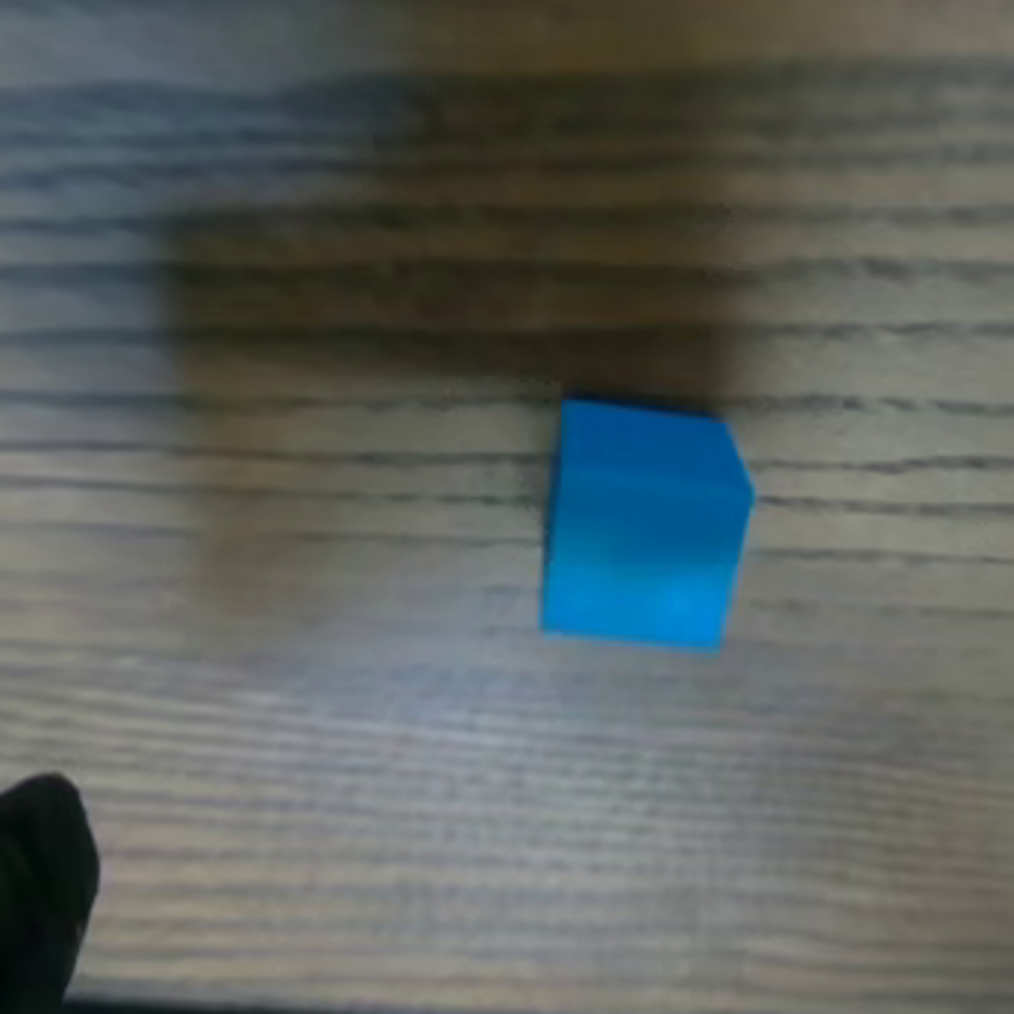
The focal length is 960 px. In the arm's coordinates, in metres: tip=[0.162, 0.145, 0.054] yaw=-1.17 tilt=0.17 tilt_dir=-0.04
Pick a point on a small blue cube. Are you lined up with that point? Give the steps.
Small blue cube: at (645, 565)
Going straight down, the gripper lands at: (564, 607)
Error right in the picture ≈ 0.012 m
Error up in the picture ≈ 0.006 m
Picture right, in the arm's axes = (cos(yaw), sin(yaw)) = (cos(-1.17), sin(-1.17)) = (0.390, -0.921)
Picture up, in the arm's axes = (-sin(yaw), cos(yaw)) = (0.921, 0.390)
Move = error right * picture right + error up * picture up = 0.012 * (0.390, -0.921) + 0.006 * (0.921, 0.390) = (0.010, -0.009) m
New position = tip + move = (0.162, 0.145) + (0.010, -0.009) = (0.172, 0.136) m
Length of the move = sqrt(0.010^2 + (-0.009)^2) = 0.013 m
Lined up (within 0.02 m)? 0.013 < 0.02, so yes
